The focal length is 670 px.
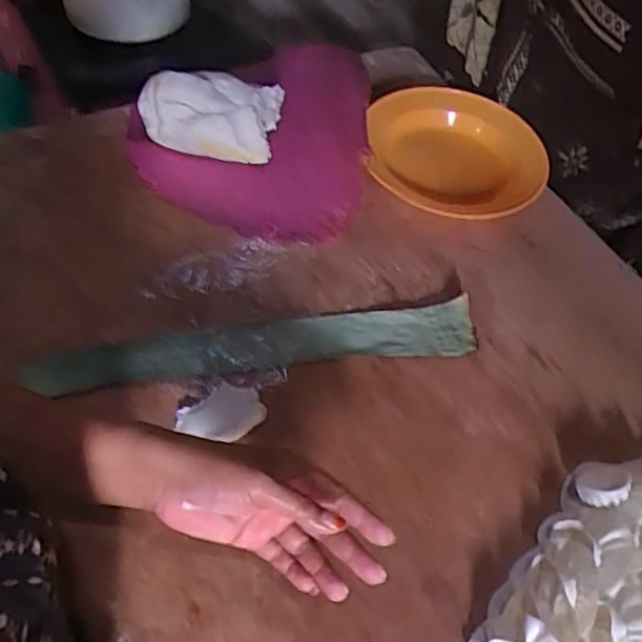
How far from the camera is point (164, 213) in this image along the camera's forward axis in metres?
0.71

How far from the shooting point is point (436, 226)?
738 millimetres

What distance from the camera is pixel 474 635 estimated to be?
48.9cm

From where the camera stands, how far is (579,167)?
0.79 metres

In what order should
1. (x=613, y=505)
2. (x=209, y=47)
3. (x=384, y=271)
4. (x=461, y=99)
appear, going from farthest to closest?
1. (x=209, y=47)
2. (x=461, y=99)
3. (x=384, y=271)
4. (x=613, y=505)

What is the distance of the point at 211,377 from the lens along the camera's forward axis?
0.60 m

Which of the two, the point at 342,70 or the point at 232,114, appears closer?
the point at 232,114

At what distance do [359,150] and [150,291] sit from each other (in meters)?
0.27

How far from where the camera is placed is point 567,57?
0.75 metres

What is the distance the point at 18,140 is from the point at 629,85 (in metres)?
0.67

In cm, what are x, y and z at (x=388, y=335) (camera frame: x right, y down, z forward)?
(6.5, 1.4, 65.2)

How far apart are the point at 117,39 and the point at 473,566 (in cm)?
94.1

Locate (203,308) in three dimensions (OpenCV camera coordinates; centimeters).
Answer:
(-11.4, -1.2, 65.0)

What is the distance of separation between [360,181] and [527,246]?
0.19 meters

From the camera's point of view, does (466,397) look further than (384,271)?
No

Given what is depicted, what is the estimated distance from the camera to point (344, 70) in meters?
0.88

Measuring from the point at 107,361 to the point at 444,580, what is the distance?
0.34 meters

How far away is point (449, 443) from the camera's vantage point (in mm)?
592

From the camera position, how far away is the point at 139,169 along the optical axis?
2.473 ft

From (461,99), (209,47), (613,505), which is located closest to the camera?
(613,505)

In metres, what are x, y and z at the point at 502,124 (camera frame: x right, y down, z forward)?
(0.226, -0.244, 0.833)

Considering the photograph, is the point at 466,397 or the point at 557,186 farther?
the point at 557,186

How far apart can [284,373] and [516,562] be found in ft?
0.81
